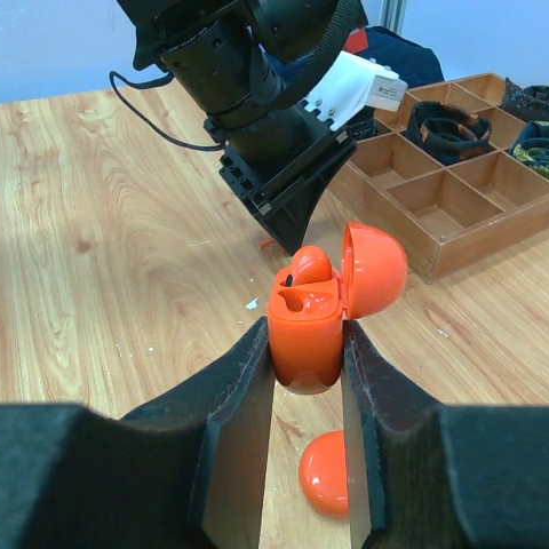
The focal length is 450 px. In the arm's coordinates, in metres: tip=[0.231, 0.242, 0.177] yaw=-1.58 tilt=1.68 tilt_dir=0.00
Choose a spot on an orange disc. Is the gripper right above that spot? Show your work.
Orange disc: at (323, 468)
Where the gripper would land: (309, 329)
Error right in the picture ≈ 0.017 m
Error up in the picture ≈ 0.015 m (measured in the arm's xy plane; from this camera angle, the point appears below the landing spot)
Picture right, in the arm's axes = (cos(yaw), sin(yaw)) = (cos(-1.58), sin(-1.58)) = (-0.009, -1.000)
Picture up, in the arm's axes = (-sin(yaw), cos(yaw)) = (1.000, -0.009)
Move = error right · picture right + error up · picture up = 0.017 · (-0.009, -1.000) + 0.015 · (1.000, -0.009) = (0.015, -0.017) m
New position = tip + move = (0.231, 0.242) + (0.015, -0.017) = (0.246, 0.225) m
Distance to move = √(0.015² + (-0.017)²) = 0.023 m
Lined up (within 0.02 m)? 0.023 ≥ 0.02, so no
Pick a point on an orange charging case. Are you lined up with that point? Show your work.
Orange charging case: at (312, 300)
Where the gripper would land: (309, 329)
Error right in the picture ≈ -0.001 m
Error up in the picture ≈ -0.011 m (measured in the arm's xy plane; from this camera angle, the point appears above the landing spot)
Picture right, in the arm's axes = (cos(yaw), sin(yaw)) = (cos(-1.58), sin(-1.58)) = (-0.009, -1.000)
Picture up, in the arm's axes = (-sin(yaw), cos(yaw)) = (1.000, -0.009)
Move = error right · picture right + error up · picture up = -0.001 · (-0.009, -1.000) + (-0.011) · (1.000, -0.009) = (-0.011, 0.001) m
New position = tip + move = (0.231, 0.242) + (-0.011, 0.001) = (0.220, 0.243) m
Distance to move = √((-0.011)² + 0.001²) = 0.011 m
Lined up (within 0.02 m)? 0.011 < 0.02, so yes
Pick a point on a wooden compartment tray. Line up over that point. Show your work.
Wooden compartment tray: at (458, 214)
Where the gripper would land: (309, 329)
Error right in the picture ≈ 0.155 m
Error up in the picture ≈ 0.284 m
Picture right, in the arm's axes = (cos(yaw), sin(yaw)) = (cos(-1.58), sin(-1.58)) = (-0.009, -1.000)
Picture up, in the arm's axes = (-sin(yaw), cos(yaw)) = (1.000, -0.009)
Move = error right · picture right + error up · picture up = 0.155 · (-0.009, -1.000) + 0.284 · (1.000, -0.009) = (0.283, -0.158) m
New position = tip + move = (0.231, 0.242) + (0.283, -0.158) = (0.514, 0.084) m
Distance to move = √(0.283² + (-0.158)²) = 0.324 m
Lined up to begin with (within 0.02 m)? 0.324 ≥ 0.02, so no
